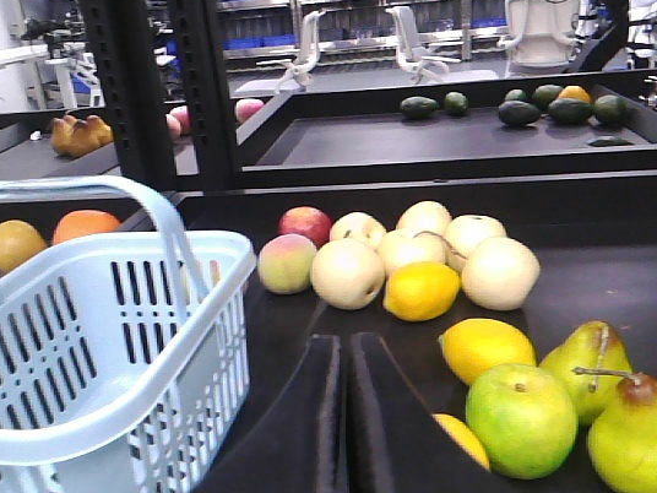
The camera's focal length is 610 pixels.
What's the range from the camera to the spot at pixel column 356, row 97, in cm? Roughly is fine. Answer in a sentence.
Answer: From where the picture was taken, the spot at pixel column 356, row 97 is about 167 cm away.
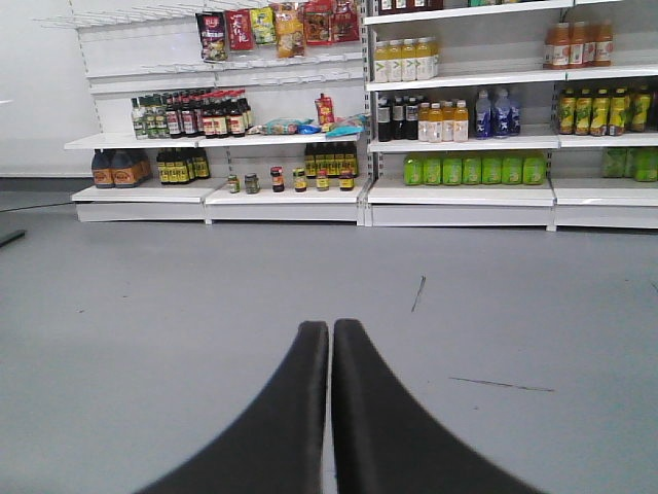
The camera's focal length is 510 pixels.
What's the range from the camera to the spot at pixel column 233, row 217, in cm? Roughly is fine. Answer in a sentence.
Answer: From where the picture was taken, the spot at pixel column 233, row 217 is about 285 cm away.
